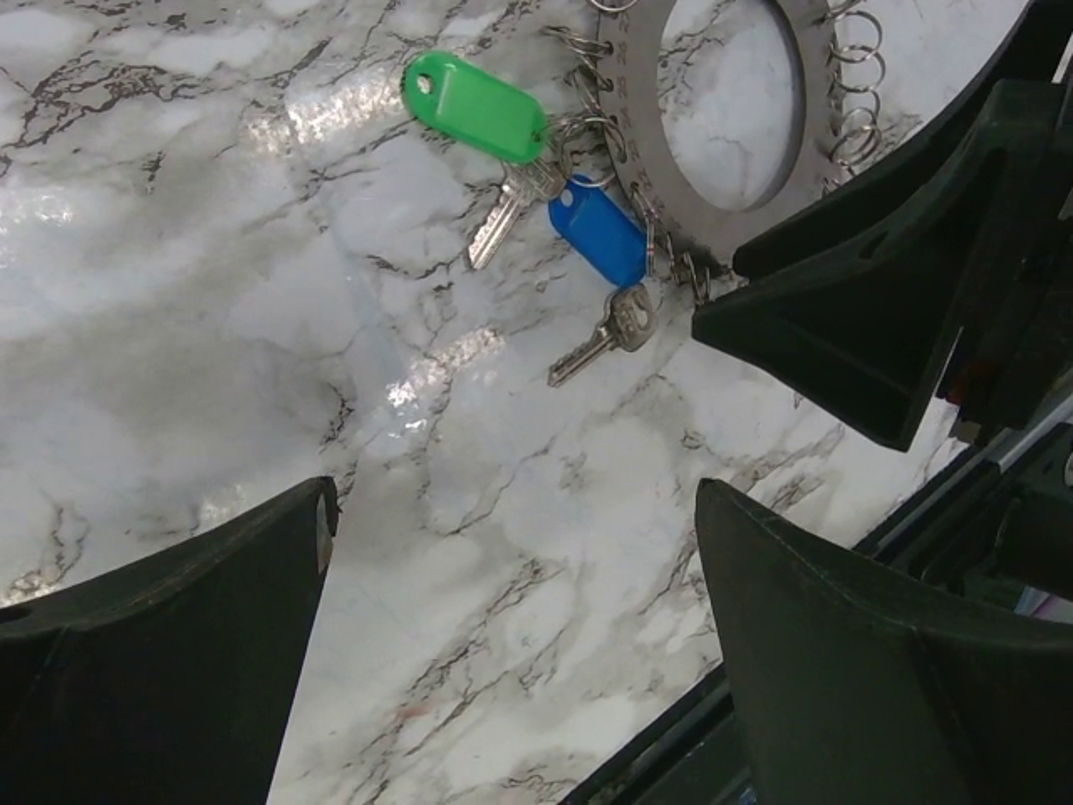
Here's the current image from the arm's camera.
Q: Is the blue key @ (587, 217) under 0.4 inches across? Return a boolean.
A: False
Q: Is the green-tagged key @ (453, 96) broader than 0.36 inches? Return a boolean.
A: True
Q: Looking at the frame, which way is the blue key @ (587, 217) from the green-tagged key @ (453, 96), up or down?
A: Down.
